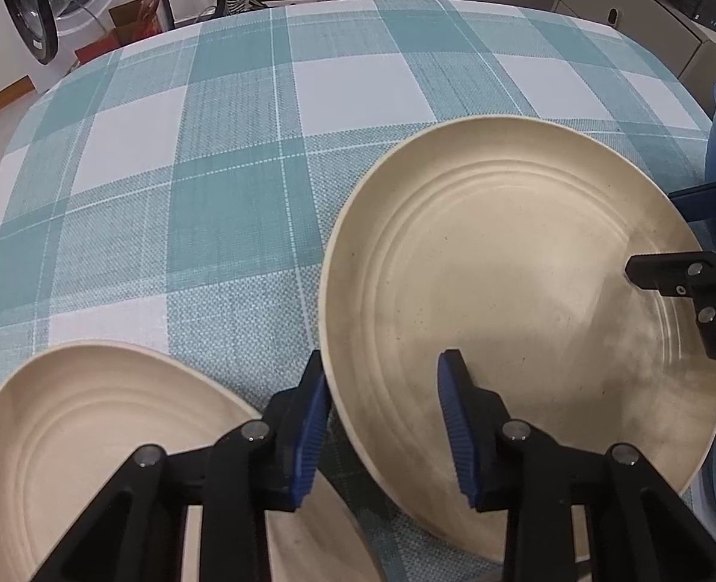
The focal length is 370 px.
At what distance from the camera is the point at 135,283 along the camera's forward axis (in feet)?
0.493

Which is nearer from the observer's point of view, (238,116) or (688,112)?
(238,116)

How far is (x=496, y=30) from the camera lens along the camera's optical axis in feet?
0.787

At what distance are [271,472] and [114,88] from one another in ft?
0.938

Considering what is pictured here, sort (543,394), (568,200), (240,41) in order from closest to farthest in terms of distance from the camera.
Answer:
(543,394)
(568,200)
(240,41)

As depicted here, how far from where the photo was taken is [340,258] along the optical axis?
0.130 meters

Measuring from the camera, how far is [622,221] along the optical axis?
0.161 m

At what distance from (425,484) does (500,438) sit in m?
0.050

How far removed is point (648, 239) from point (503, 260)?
0.094 metres

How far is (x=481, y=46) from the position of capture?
0.744 ft

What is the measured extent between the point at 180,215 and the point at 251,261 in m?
0.048

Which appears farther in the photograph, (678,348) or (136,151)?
(136,151)

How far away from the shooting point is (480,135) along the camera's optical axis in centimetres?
15.8

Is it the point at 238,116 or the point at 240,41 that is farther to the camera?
the point at 240,41

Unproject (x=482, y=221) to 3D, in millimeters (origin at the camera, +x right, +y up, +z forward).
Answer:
(57, 32, 160)

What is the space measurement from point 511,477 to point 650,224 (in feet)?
0.559

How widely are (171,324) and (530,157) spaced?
18.9cm

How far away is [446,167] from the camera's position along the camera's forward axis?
16.0cm

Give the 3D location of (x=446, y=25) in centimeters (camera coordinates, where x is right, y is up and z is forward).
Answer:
(6.8, 21.4, 23.7)

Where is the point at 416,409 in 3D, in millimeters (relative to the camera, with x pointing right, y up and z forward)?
(21, -44, 130)

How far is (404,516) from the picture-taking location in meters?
0.120

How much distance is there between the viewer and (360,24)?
9.09 inches

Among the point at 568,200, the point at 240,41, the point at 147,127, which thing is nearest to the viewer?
the point at 568,200
